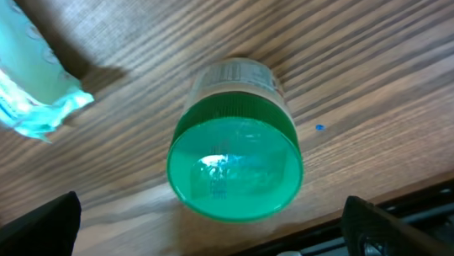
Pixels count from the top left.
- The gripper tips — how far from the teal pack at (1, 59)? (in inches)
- 6.3 in
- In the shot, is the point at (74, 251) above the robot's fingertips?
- no
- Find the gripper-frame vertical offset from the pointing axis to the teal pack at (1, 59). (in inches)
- up 1.2 in
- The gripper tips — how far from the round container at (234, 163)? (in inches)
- 1.3 in
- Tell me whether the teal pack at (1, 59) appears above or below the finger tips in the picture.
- above
